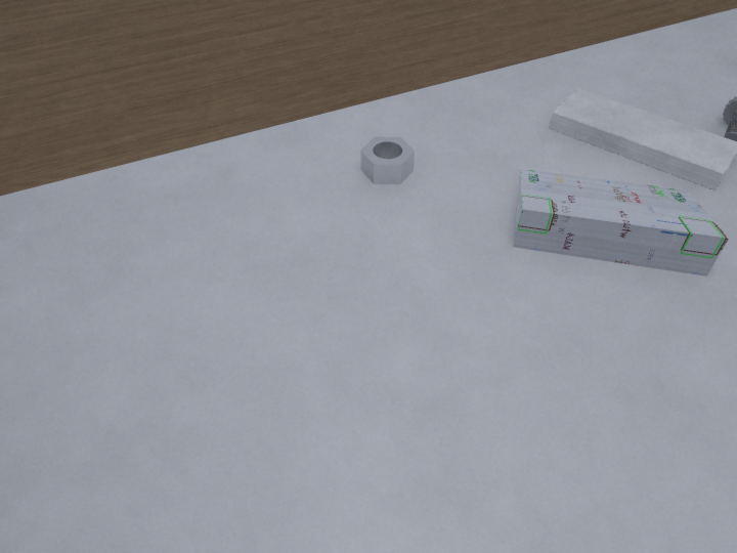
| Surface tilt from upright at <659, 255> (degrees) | 0 |
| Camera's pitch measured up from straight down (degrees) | 44 |
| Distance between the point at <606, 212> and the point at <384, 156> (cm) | 18.7 |
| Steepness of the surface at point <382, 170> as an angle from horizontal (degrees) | 90 |
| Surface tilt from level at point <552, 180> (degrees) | 20 |
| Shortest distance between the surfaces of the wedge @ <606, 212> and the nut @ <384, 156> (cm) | 8.8 |
